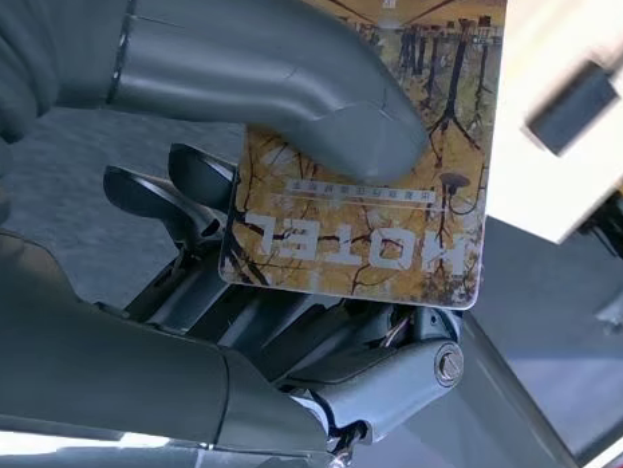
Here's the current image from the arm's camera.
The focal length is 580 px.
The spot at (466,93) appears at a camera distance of 12 cm.
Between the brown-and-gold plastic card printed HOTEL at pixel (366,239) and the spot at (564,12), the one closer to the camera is the brown-and-gold plastic card printed HOTEL at pixel (366,239).
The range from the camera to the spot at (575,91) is 40 cm.
